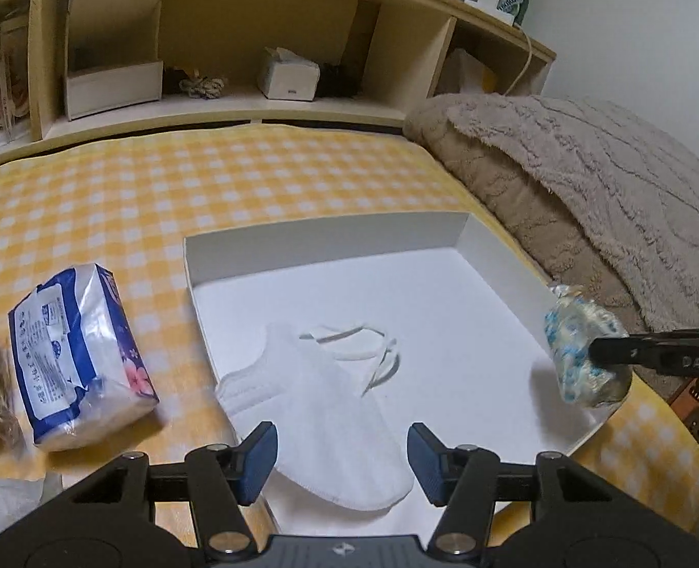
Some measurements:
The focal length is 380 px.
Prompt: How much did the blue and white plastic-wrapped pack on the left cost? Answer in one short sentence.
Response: I can't tell its price from the photo.

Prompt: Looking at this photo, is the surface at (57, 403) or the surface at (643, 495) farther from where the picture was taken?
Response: surface at (643, 495)

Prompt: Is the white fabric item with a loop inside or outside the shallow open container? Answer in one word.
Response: Inside

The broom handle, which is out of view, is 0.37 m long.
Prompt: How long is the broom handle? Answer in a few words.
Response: 0.37 m long

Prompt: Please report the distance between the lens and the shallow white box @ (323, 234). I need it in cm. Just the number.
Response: 35.1

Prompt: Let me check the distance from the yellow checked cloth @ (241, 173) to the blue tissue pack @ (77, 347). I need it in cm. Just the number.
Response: 31.5

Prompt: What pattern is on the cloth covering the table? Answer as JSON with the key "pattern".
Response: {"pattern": "checked"}

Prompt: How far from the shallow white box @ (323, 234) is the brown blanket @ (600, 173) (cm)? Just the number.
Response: 39.1

